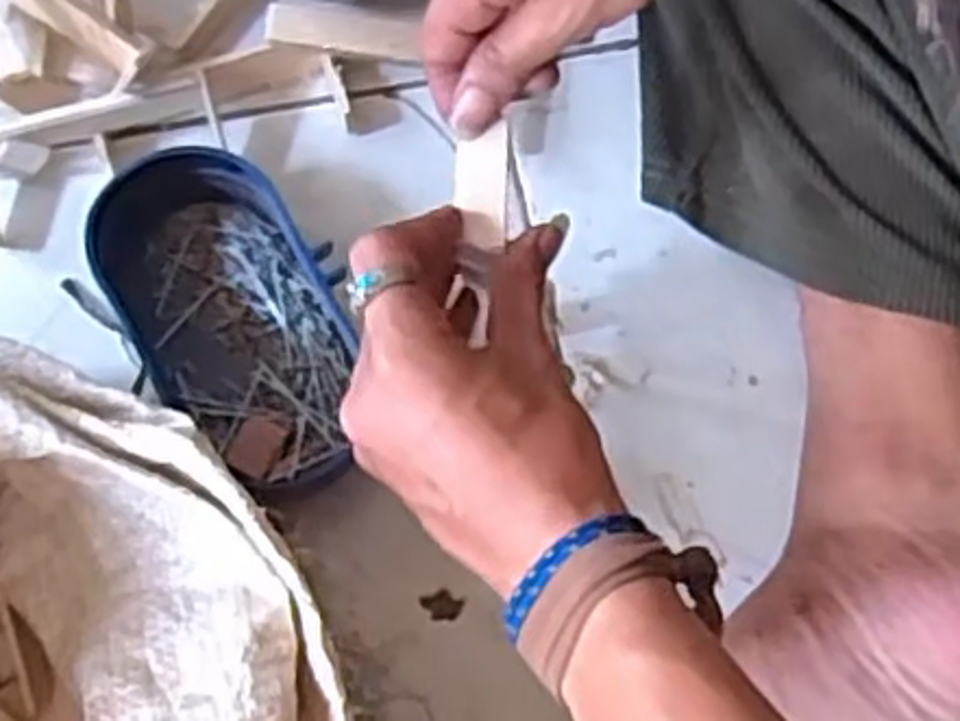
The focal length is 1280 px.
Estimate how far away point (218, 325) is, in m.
0.53
